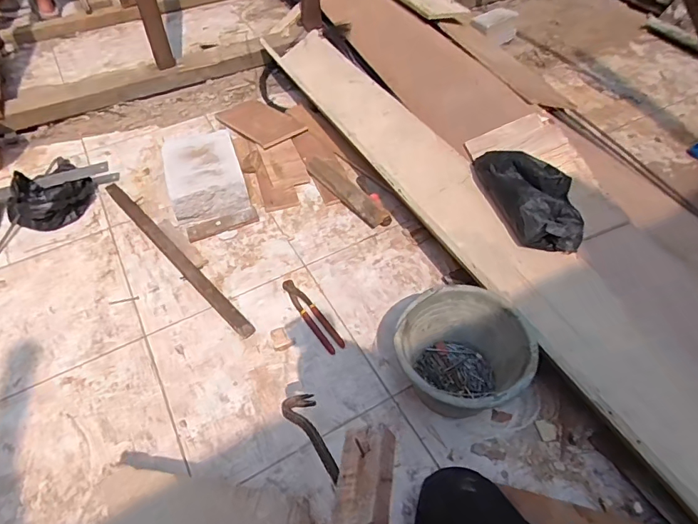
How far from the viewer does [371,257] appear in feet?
3.801

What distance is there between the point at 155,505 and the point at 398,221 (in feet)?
2.754

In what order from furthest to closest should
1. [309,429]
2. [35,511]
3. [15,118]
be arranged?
[15,118]
[35,511]
[309,429]

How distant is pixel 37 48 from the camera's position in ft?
6.261

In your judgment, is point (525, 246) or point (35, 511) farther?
point (525, 246)

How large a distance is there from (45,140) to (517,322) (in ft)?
5.160

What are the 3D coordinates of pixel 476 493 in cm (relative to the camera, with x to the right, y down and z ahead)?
(18.8, 34.0, 68.0)

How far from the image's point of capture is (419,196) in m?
1.205

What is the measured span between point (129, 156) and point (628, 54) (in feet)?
5.928

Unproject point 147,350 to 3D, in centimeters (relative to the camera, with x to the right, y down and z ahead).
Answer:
(-43.9, 19.2, 100.5)

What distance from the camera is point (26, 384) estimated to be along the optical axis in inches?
37.63

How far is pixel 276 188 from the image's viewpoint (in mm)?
1318

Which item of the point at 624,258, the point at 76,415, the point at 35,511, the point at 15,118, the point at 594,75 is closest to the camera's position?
the point at 35,511

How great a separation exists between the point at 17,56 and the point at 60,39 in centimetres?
18.0

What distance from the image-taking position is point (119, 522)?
2.296 ft

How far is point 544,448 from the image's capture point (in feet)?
2.792

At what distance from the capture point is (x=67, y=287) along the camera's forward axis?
1.125 metres

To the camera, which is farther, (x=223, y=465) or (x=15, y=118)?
(x=15, y=118)

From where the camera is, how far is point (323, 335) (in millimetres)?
1012

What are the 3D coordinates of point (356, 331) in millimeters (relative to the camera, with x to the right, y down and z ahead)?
(16, 155, 1027)

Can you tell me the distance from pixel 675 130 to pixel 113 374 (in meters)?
1.754

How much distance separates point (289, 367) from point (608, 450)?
2.028 feet
